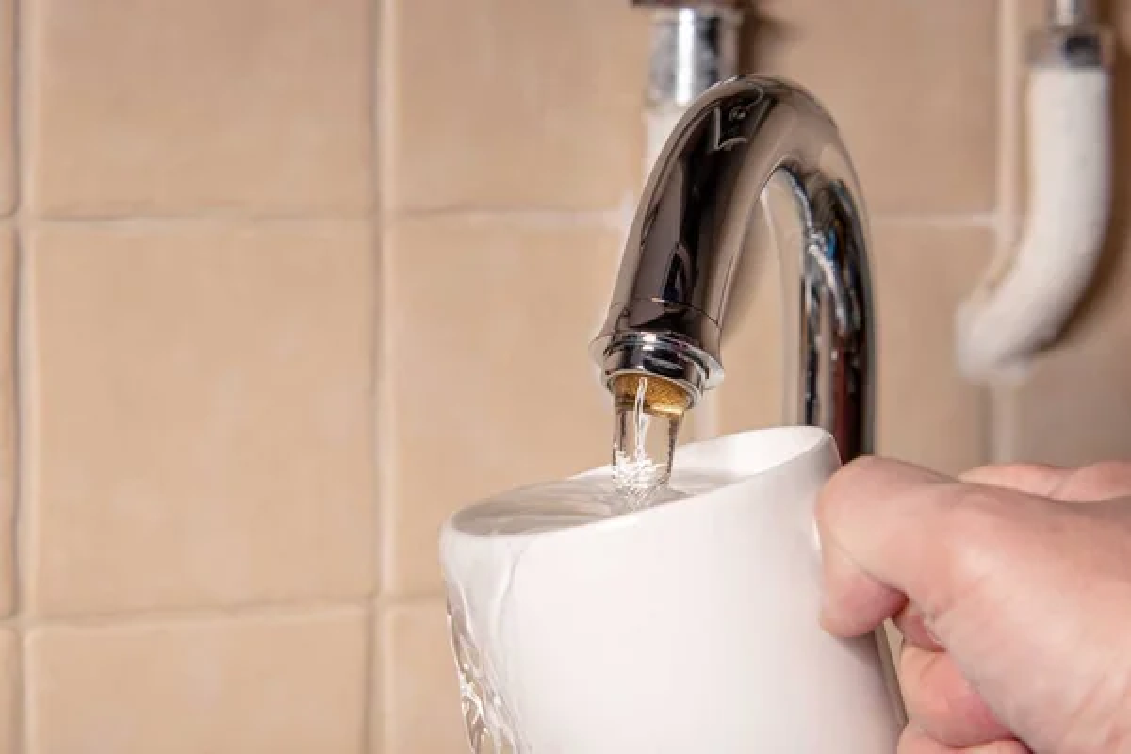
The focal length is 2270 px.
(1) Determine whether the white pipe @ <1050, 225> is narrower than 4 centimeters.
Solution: Yes.
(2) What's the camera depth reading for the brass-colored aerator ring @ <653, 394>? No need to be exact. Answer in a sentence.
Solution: It's about 46 centimeters away.
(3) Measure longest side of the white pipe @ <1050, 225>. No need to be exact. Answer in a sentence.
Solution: It's 10 centimeters long.
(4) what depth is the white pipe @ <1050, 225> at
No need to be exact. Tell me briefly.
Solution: Roughly 67 centimeters.
